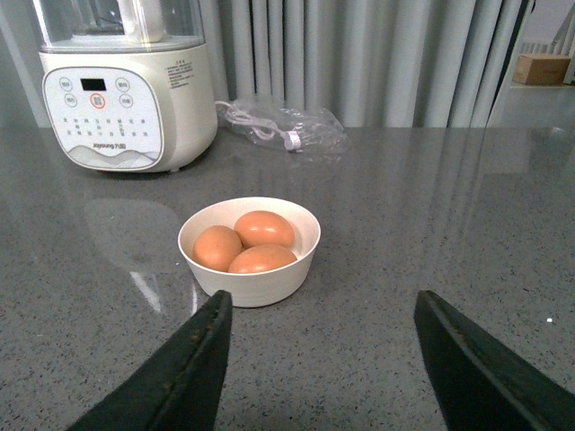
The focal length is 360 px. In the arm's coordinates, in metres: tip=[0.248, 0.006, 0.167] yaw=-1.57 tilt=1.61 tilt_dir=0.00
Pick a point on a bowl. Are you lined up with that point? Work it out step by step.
Bowl: pixel (260, 289)
Spot straight below the gripper: below the image
Offset right in the image ≈ -0.031 m
Offset up in the image ≈ 0.131 m
Image right, in the arm's axes = (cos(yaw), sin(yaw)) = (cos(-1.57), sin(-1.57)) = (0.001, -1.000)
Image up, in the arm's axes = (-sin(yaw), cos(yaw)) = (1.000, 0.001)
Move = offset right × image right + offset up × image up = -0.031 × (0.001, -1.000) + 0.131 × (1.000, 0.001) = (0.131, 0.031) m
Goal = tip + move = (0.248, 0.006) + (0.131, 0.031) = (0.379, 0.037) m
Distance to move = √(0.131² + 0.031²) = 0.135 m
Lined up (within 0.02 m)? 0.135 ≥ 0.02, so no
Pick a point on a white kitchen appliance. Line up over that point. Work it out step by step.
White kitchen appliance: pixel (128, 93)
Spot straight below the gripper: below the image
Offset right in the image ≈ -0.199 m
Offset up in the image ≈ 0.367 m
Image right, in the arm's axes = (cos(yaw), sin(yaw)) = (cos(-1.57), sin(-1.57)) = (0.001, -1.000)
Image up, in the arm's axes = (-sin(yaw), cos(yaw)) = (1.000, 0.001)
Move = offset right × image right + offset up × image up = -0.199 × (0.001, -1.000) + 0.367 × (1.000, 0.001) = (0.367, 0.199) m
Goal = tip + move = (0.248, 0.006) + (0.367, 0.199) = (0.615, 0.205) m
Distance to move = √(0.367² + 0.199²) = 0.417 m
Lined up to begin with (within 0.02 m)? 0.417 ≥ 0.02, so no
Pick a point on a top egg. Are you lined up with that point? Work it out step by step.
Top egg: pixel (258, 228)
Spot straight below the gripper: below the image
Offset right in the image ≈ -0.037 m
Offset up in the image ≈ 0.197 m
Image right, in the arm's axes = (cos(yaw), sin(yaw)) = (cos(-1.57), sin(-1.57)) = (0.001, -1.000)
Image up, in the arm's axes = (-sin(yaw), cos(yaw)) = (1.000, 0.001)
Move = offset right × image right + offset up × image up = -0.037 × (0.001, -1.000) + 0.197 × (1.000, 0.001) = (0.197, 0.037) m
Goal = tip + move = (0.248, 0.006) + (0.197, 0.037) = (0.445, 0.043) m
Distance to move = √(0.197² + 0.037²) = 0.200 m
Lined up (within 0.02 m)? 0.200 ≥ 0.02, so no
